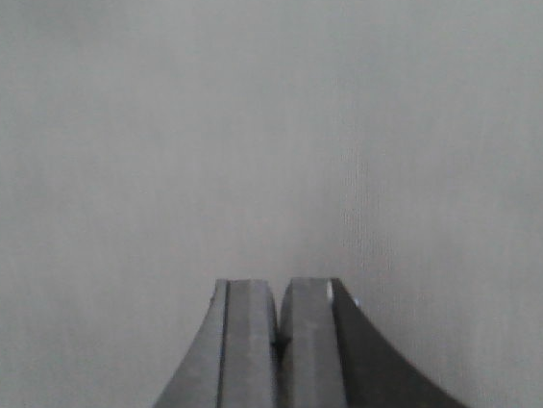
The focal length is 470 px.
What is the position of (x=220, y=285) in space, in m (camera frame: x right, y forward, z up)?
(-0.012, 0.112, -0.019)

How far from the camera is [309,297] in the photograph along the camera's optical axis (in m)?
0.106

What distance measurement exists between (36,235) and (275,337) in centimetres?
38.7

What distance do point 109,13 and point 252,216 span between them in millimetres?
358

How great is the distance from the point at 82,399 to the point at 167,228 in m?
0.143

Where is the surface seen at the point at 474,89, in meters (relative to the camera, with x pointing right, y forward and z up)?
(0.199, 0.465, 0.112)

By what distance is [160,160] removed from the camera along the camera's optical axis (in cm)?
45.6

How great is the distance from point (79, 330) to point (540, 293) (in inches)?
13.61

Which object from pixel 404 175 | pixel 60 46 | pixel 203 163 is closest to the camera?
pixel 404 175

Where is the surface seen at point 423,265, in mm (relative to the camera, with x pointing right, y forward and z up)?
(118, 372, -48)

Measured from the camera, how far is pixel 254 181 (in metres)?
0.432

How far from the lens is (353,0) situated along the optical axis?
1.838ft

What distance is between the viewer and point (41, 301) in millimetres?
386

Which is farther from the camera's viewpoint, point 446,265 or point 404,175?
point 404,175

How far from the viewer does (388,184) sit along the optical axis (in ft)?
1.360

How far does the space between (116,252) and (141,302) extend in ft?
0.176

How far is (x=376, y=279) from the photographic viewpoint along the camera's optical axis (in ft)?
1.214

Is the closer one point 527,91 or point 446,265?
point 446,265

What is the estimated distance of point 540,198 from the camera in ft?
1.297

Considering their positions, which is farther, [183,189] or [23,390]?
[183,189]

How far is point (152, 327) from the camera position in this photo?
1.205ft

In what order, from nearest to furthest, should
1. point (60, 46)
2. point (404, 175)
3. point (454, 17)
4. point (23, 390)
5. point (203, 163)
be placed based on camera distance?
point (23, 390)
point (404, 175)
point (203, 163)
point (454, 17)
point (60, 46)

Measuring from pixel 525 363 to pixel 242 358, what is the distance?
0.308 metres
